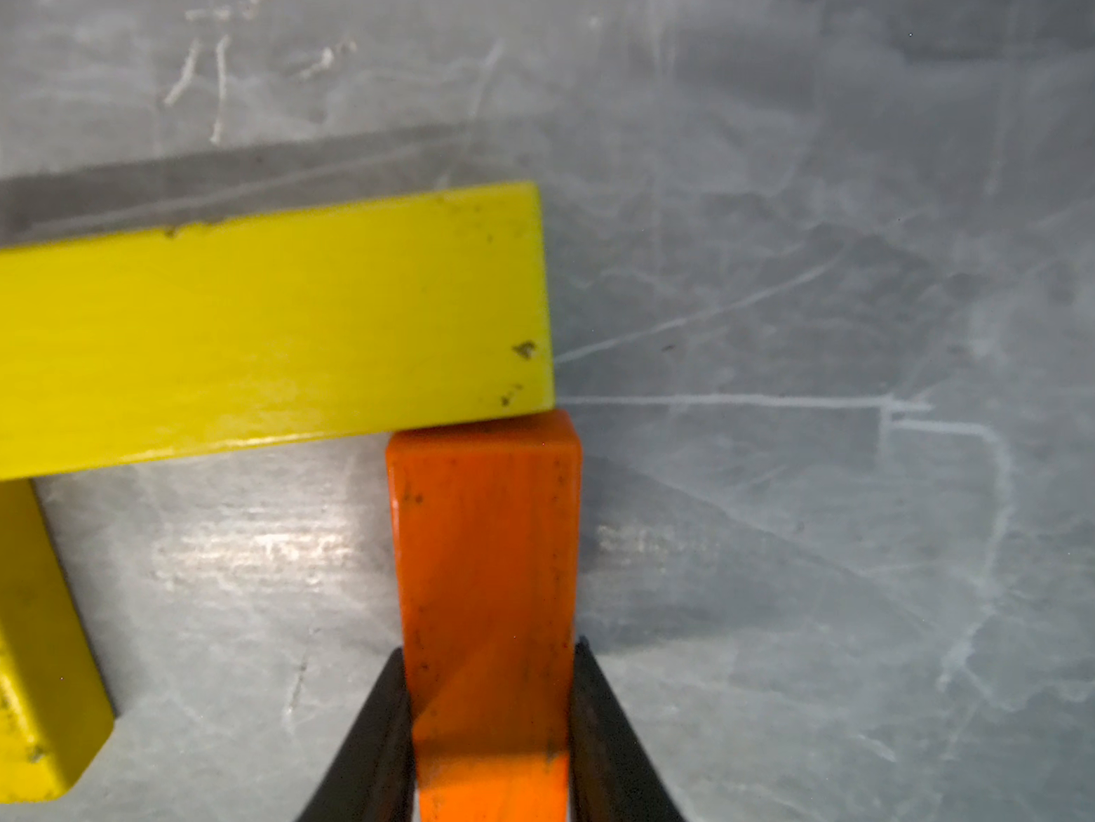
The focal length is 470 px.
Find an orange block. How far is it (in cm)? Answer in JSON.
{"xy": [482, 481], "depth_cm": 7.0}
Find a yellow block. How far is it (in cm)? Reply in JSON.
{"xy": [361, 318], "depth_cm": 6.5}
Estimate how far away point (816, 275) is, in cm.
8.0
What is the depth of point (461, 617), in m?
0.077
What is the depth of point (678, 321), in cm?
8.1
